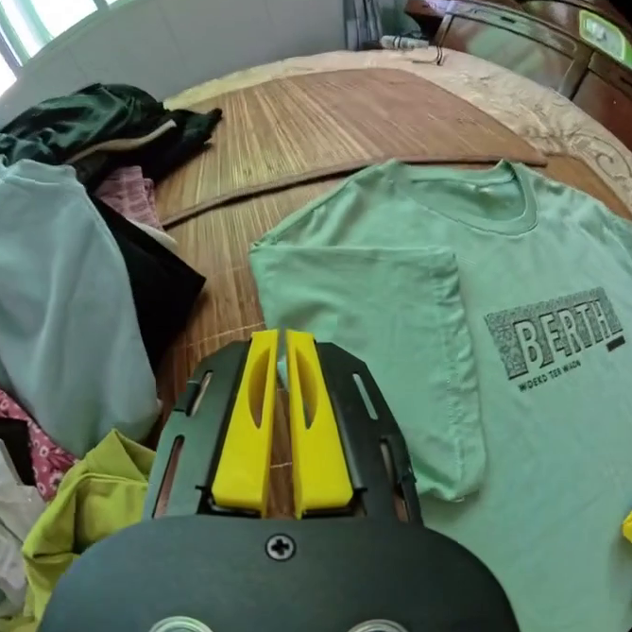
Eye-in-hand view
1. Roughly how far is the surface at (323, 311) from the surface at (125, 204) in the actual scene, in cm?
36cm.
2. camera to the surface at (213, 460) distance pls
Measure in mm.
62mm.
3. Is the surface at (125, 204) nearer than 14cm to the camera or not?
No.
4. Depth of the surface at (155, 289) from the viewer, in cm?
24cm.
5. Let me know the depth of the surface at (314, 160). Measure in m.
0.40m.
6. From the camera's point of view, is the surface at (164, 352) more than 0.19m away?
Yes.
